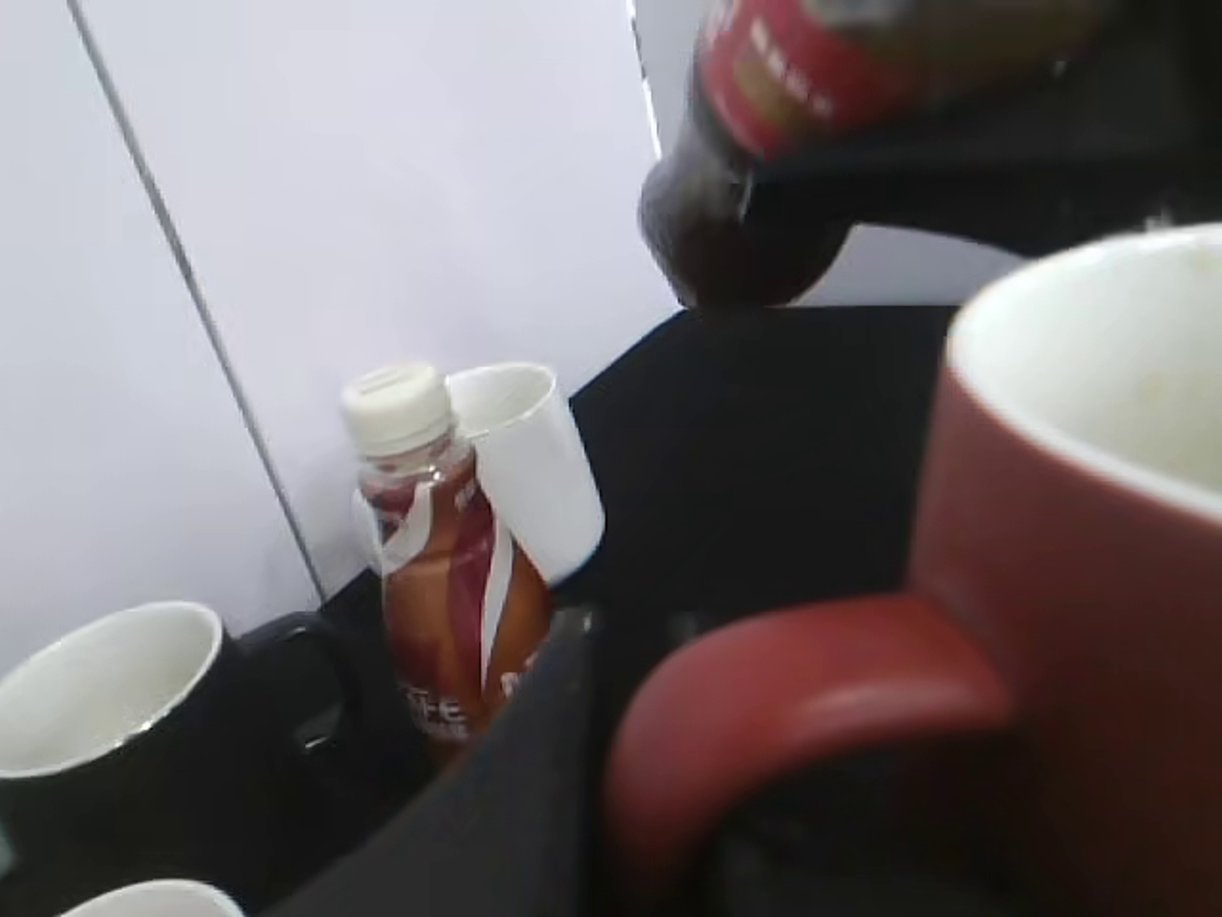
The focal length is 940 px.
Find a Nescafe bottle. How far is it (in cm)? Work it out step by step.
Location: (464, 597)
Opposite edges: (382, 574), (513, 541)
Apparent span = sqrt((513 - 382)**2 + (574 - 541)**2) = 135 px
True span ~ 4.2 cm
Distance = focal length * true span / apparent span = 940 * 4.2 / 135 = 29.2 cm
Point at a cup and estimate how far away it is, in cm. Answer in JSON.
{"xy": [516, 482], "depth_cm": 41.5}
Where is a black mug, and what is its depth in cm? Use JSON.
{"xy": [149, 765], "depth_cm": 27.7}
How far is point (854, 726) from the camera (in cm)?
6.9
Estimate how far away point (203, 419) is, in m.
0.412
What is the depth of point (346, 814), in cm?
33.3
